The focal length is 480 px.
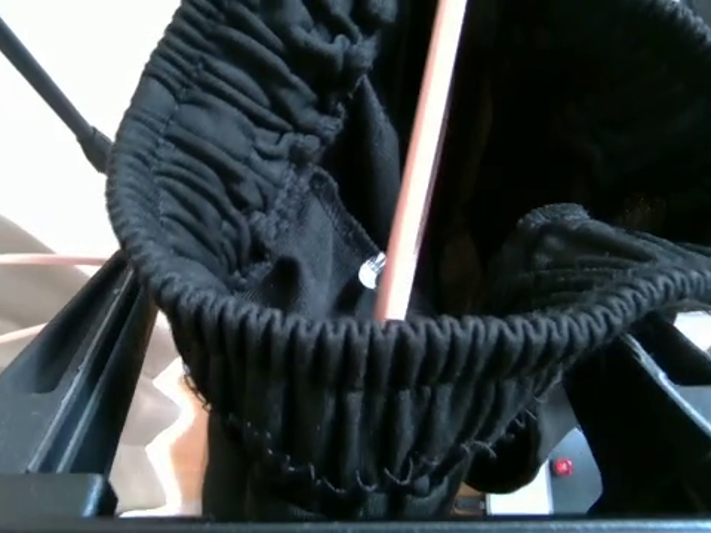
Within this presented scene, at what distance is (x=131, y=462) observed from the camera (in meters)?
0.980

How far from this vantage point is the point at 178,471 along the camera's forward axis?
1119 mm

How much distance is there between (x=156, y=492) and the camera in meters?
1.041

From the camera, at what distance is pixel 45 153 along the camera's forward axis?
26.75 inches

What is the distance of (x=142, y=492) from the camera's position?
0.982 m

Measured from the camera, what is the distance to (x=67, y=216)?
2.402 feet

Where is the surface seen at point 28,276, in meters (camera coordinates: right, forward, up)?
(-0.481, 0.664, -0.014)

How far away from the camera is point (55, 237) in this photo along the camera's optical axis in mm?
716

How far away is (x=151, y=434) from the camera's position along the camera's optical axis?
42.76 inches

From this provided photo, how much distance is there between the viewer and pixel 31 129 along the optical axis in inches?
25.49

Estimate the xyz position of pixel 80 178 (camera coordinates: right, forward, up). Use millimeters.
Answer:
(-452, 753, 146)
